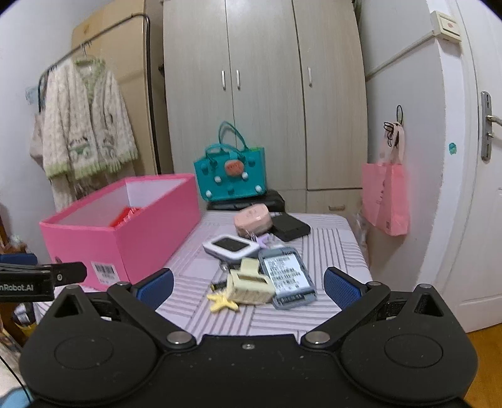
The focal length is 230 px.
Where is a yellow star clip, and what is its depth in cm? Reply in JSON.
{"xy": [220, 301], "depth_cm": 27.5}
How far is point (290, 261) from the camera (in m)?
0.321
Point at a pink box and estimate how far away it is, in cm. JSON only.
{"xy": [129, 251], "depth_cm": 27.5}
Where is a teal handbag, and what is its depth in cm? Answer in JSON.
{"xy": [229, 173], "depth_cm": 99.9}
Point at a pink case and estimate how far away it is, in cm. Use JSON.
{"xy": [253, 220], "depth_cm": 44.1}
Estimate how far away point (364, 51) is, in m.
0.956
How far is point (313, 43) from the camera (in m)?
0.912
